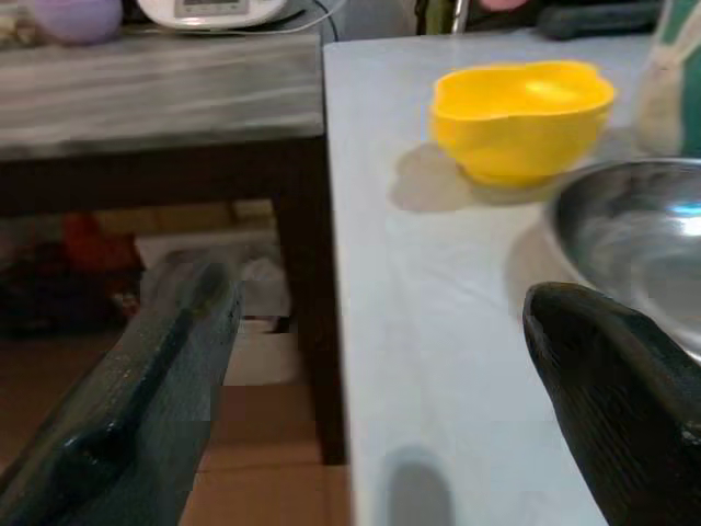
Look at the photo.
What's the distance from my viewpoint to the spot at [137, 38]?
Its depth is about 30.1 inches.
which one is more distant the spot at [441, 341] or the spot at [283, 487]
The spot at [283, 487], it's more distant.
In this picture, how far from the camera is the spot at [641, 113]?
12.3 inches or so.
